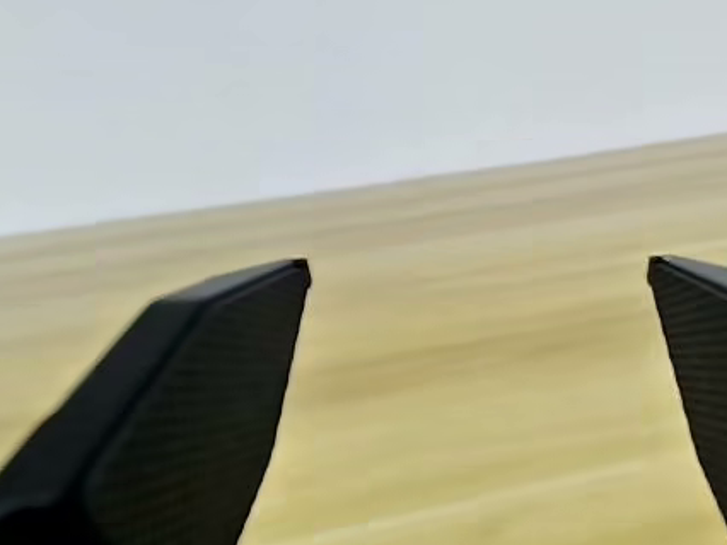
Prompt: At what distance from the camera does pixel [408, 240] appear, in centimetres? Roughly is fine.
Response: Close to 41 cm.

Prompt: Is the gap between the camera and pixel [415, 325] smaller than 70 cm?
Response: yes

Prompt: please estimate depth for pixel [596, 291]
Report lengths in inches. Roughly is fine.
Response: I'd estimate 12 in.

